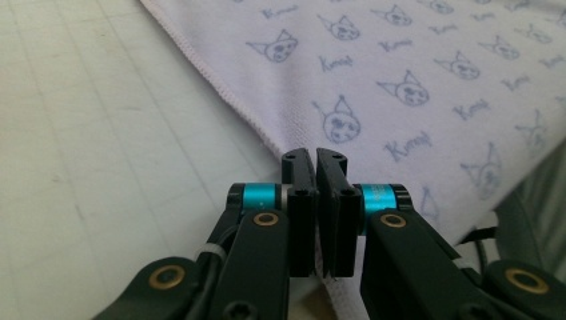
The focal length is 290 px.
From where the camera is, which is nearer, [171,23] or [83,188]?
[83,188]

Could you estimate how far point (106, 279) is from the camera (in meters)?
0.088

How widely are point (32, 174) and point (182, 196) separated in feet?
0.173

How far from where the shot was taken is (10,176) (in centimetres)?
10.0

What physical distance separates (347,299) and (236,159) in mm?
67

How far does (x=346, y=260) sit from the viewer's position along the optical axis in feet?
0.260

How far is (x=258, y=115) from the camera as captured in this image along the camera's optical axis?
0.124m

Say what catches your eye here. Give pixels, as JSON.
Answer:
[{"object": "cloth", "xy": [401, 80]}]

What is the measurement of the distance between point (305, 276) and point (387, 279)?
27 mm

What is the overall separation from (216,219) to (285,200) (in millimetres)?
35

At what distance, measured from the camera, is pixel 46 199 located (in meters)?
0.098

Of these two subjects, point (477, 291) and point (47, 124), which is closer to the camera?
point (477, 291)

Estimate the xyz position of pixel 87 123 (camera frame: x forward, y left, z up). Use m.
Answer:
(0.118, 0.080, 0.015)

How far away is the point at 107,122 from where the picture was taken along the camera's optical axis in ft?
0.393

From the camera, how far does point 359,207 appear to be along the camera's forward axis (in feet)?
0.252

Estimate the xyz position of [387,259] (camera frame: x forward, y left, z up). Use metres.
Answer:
(0.062, -0.022, -0.021)

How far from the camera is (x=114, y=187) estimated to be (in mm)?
105

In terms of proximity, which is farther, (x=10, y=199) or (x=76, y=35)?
(x=76, y=35)
